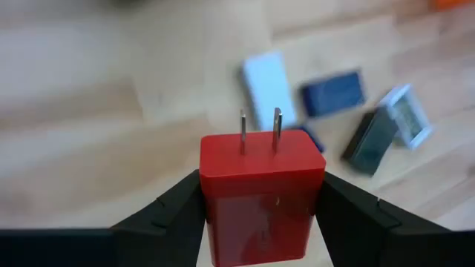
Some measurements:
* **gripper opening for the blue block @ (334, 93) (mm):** 31
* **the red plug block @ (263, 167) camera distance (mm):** 82
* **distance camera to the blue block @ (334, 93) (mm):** 221
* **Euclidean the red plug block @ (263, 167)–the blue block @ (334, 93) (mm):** 168
